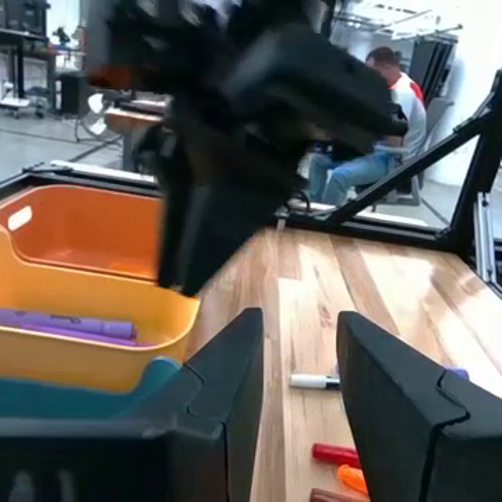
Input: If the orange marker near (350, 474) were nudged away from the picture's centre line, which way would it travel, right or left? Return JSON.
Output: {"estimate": "right"}
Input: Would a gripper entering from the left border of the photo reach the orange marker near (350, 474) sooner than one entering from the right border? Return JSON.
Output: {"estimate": "no"}
